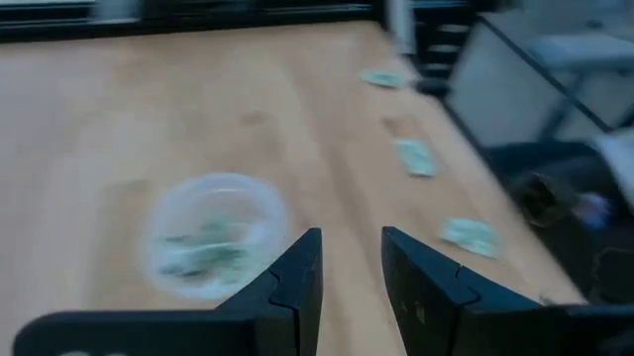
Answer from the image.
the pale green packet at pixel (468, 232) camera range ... 32.4 cm
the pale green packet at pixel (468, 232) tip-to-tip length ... 5.5 cm
